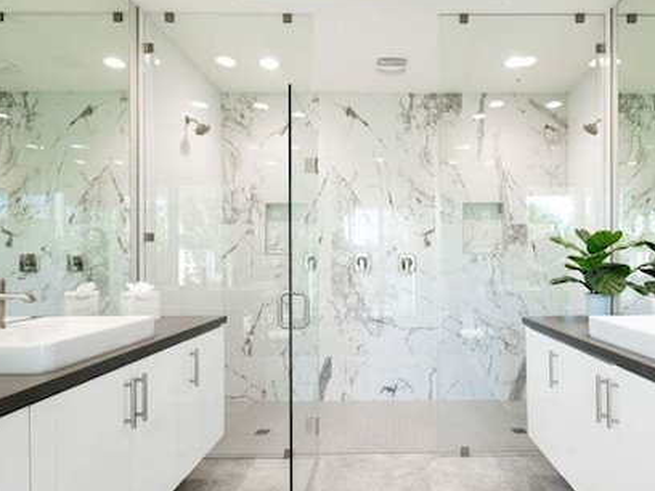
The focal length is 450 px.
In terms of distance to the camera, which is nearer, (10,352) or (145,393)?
(10,352)

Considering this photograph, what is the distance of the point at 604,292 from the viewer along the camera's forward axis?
6.72ft

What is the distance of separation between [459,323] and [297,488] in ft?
5.49

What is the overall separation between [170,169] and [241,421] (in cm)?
173

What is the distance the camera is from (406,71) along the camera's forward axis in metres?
3.31

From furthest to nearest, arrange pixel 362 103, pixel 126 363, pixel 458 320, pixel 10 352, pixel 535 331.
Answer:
pixel 362 103, pixel 458 320, pixel 535 331, pixel 126 363, pixel 10 352

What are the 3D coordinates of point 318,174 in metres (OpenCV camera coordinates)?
(-0.05, -0.58, 3.77)

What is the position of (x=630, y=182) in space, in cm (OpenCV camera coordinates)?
(169, -35, 234)

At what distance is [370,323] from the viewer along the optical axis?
12.1 feet

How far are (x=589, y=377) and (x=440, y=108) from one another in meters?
2.41

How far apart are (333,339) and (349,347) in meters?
0.15

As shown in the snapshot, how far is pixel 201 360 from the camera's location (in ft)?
7.56

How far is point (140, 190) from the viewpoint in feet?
9.22

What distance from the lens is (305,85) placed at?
131 inches

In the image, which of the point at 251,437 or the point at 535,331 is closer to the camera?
the point at 535,331

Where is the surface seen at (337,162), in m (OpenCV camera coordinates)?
(0.11, -0.68, 3.79)

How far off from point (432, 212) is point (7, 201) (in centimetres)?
271

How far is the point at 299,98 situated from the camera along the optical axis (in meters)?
2.77

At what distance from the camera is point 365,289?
12.2 ft

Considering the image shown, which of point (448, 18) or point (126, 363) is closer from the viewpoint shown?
point (126, 363)

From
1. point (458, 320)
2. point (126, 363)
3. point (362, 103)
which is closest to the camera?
point (126, 363)

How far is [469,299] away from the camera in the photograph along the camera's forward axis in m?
3.17

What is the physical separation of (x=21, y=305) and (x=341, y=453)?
1.82 metres
